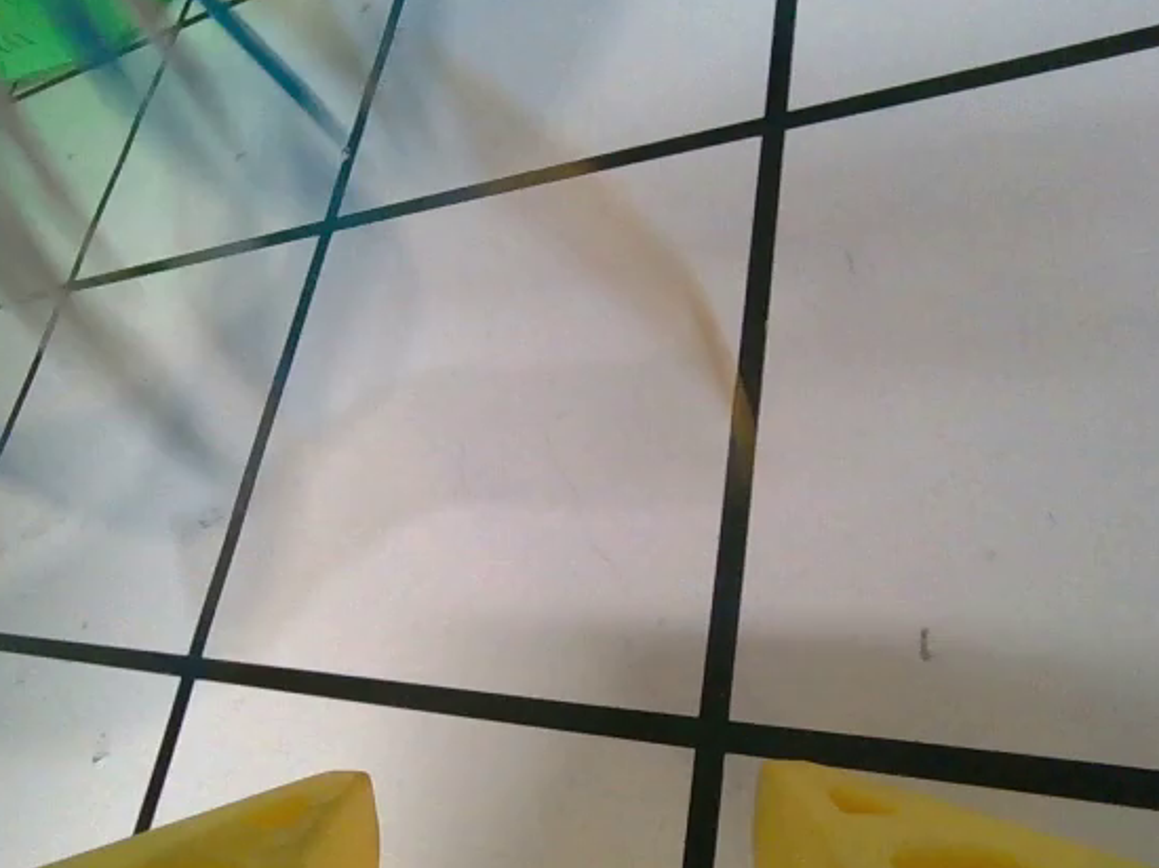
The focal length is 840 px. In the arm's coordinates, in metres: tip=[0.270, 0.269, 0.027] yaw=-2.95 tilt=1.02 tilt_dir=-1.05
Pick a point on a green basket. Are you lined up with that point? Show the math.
Green basket: at (7, 24)
Going straight down, the gripper lands at: (623, 829)
Error right in the image ~ -0.184 m
Error up in the image ~ 0.251 m
Image right, in the arm's axes = (cos(yaw), sin(yaw)) = (cos(-2.95), sin(-2.95)) = (-0.982, -0.190)
Image up, in the arm's axes = (-sin(yaw), cos(yaw)) = (0.190, -0.982)
Move = error right * image right + error up * image up = -0.184 * (-0.982, -0.190) + 0.251 * (0.190, -0.982) = (0.228, -0.212) m
Target = tip + move = (0.270, 0.269) + (0.228, -0.212) = (0.498, 0.057) m
Length of the move = sqrt(0.228**2 + (-0.212)**2) = 0.311 m
Lined up (within 0.02 m)? 0.311 >= 0.02, so no
